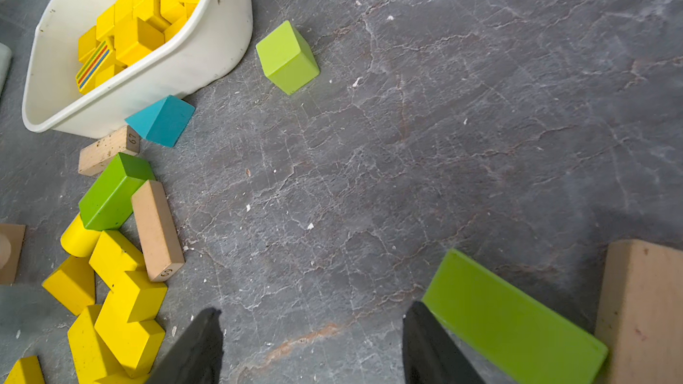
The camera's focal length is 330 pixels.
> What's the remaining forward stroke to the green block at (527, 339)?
About 1.9 cm, forward only.
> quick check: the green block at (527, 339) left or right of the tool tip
That's right.
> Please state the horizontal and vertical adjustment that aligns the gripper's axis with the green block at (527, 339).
You'd move 8.3 cm to the right and 2.9 cm down.
